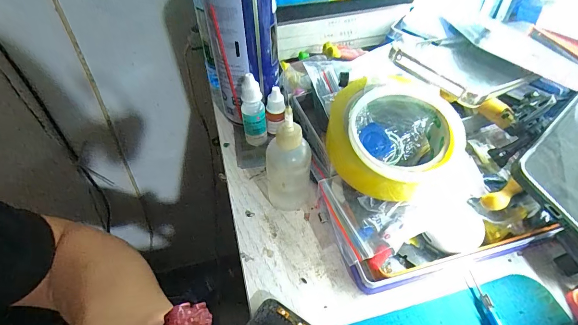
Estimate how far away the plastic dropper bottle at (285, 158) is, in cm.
26.0
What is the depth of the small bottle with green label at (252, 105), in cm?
32.0
